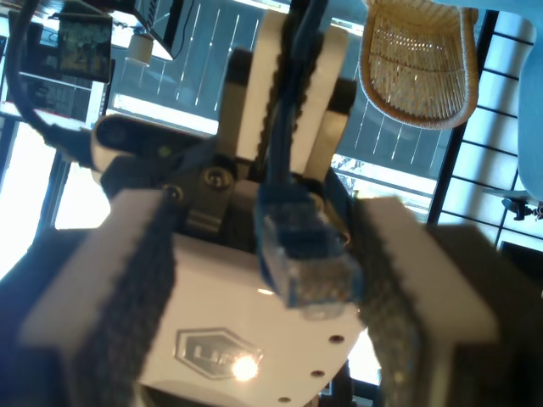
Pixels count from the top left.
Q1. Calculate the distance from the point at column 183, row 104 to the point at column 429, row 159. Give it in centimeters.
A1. about 139.4cm

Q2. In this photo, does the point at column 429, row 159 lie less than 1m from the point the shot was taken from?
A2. no

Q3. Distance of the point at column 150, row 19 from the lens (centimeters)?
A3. about 172.6cm

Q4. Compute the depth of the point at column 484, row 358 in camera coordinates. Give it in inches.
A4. about 2.8in

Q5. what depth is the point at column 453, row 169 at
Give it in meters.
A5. about 2.216m

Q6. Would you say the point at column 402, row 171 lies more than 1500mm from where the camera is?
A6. yes

